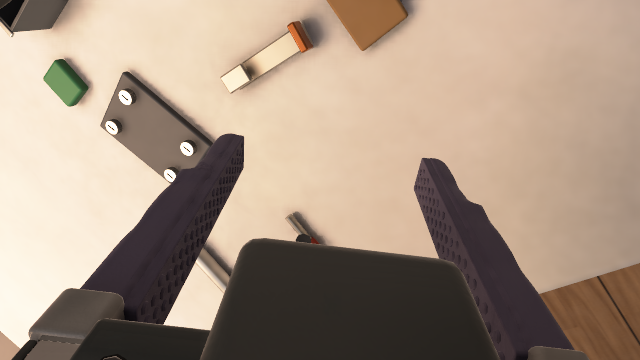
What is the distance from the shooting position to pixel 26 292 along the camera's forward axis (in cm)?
70.3

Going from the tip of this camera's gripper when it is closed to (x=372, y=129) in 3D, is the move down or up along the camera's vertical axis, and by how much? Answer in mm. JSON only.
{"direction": "up", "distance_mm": 44}

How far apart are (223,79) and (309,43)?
9.7 centimetres

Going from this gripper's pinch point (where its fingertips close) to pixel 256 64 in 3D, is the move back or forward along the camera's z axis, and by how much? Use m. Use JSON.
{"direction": "forward", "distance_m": 0.199}

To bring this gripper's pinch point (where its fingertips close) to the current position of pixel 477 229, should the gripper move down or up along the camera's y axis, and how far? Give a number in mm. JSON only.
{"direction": "down", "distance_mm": 24}

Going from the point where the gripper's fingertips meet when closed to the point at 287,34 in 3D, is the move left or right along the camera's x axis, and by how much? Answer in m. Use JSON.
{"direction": "left", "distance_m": 0.036}

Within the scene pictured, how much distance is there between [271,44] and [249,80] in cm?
4.1

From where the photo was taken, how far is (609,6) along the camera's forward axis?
11.01 inches

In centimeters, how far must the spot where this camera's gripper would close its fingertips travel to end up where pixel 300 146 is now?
23.9

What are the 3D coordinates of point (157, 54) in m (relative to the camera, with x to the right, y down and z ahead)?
(-0.180, -0.139, 0.402)

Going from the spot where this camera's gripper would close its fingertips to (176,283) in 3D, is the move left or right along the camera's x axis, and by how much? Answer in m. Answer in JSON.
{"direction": "left", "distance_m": 0.044}

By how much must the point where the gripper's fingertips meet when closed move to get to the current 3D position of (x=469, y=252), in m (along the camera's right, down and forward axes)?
(0.039, 0.029, -0.062)

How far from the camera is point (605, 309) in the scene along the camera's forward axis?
124.6cm

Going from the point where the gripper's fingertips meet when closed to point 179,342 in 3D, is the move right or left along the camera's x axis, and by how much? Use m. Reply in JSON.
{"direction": "left", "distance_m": 0.028}

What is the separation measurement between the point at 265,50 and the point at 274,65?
0.016 m

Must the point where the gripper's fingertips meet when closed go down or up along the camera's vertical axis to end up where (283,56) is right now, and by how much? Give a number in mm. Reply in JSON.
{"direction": "up", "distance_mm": 114}

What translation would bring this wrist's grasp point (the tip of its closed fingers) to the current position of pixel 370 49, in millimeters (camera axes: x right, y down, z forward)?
(42, -114, 171)

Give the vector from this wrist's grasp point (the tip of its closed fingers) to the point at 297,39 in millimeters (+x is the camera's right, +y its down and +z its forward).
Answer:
(-26, -120, 163)

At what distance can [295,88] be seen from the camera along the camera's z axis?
1.234 ft

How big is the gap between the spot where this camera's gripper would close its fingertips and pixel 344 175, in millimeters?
238
